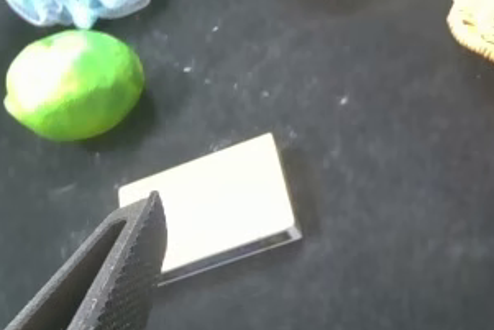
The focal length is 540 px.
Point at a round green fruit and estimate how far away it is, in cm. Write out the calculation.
Pixel: (77, 73)
Endpoints: (7, 85), (143, 85)
Size in pixels = 143 - 7 = 136 px
True size ~ 7.9 cm
Distance from the camera = focal length * true size / size in pixels = 540 * 7.9 / 136 = 31.4 cm
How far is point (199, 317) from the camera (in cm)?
28.8
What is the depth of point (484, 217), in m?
0.27
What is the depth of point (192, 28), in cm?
38.2
